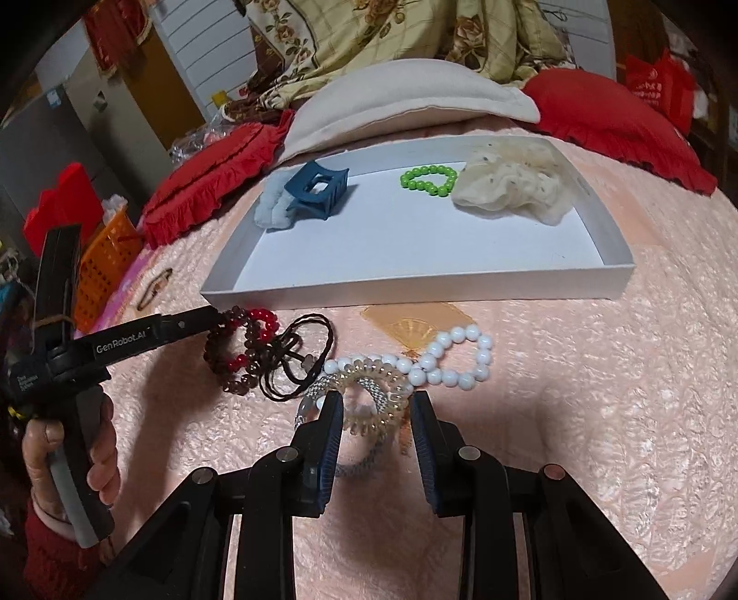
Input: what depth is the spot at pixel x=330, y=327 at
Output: 19.0 centimeters
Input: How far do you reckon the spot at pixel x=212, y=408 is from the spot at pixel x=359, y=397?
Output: 11.8 centimeters
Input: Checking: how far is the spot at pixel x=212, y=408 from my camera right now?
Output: 18.6 centimeters
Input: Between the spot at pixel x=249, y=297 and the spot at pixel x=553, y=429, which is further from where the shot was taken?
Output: the spot at pixel x=249, y=297
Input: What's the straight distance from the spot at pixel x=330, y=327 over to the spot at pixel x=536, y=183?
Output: 19.8 centimeters
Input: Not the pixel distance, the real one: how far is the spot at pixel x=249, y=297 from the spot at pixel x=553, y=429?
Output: 22.3 centimeters
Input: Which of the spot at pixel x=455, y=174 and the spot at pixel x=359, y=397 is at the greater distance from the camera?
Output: the spot at pixel x=455, y=174
